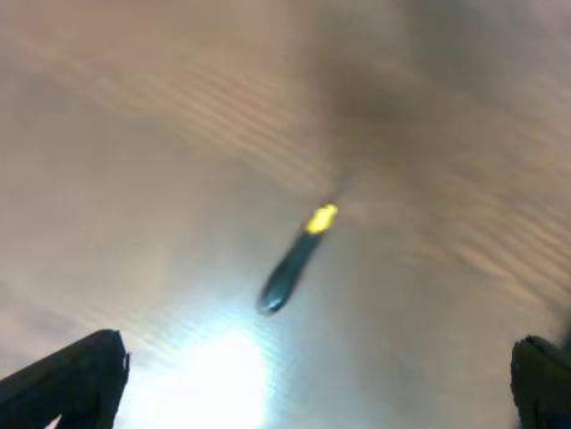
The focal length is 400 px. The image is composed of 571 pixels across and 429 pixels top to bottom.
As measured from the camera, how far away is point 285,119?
0.352 meters

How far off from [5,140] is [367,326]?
0.353 meters

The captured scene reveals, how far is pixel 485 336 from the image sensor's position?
1.083ft

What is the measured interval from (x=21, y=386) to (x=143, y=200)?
11.79 inches

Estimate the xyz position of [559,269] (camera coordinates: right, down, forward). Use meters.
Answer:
(0.241, 0.049, 0.328)

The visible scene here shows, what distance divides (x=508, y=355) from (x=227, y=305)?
0.247 m

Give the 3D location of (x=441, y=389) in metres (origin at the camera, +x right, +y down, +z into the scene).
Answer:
(0.134, 0.150, 0.330)

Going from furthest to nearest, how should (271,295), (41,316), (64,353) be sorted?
(41,316) > (271,295) > (64,353)

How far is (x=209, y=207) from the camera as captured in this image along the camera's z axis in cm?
35.2

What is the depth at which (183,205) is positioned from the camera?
13.91 inches

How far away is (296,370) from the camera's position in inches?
13.38

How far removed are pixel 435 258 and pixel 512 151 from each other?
118 millimetres

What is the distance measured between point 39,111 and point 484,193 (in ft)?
1.301

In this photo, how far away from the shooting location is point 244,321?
1.131ft

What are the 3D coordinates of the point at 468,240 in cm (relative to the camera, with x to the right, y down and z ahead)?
(16.0, 2.3, 33.5)

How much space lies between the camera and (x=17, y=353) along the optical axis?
0.356 meters

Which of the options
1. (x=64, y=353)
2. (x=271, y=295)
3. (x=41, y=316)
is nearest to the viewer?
(x=64, y=353)

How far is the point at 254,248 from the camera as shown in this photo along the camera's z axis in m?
0.347

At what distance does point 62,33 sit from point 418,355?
1.381ft

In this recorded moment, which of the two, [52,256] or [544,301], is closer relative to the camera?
[544,301]

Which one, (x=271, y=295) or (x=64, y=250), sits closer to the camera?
(x=271, y=295)

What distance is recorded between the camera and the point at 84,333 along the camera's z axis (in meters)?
0.354

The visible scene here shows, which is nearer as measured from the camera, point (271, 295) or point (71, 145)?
point (271, 295)
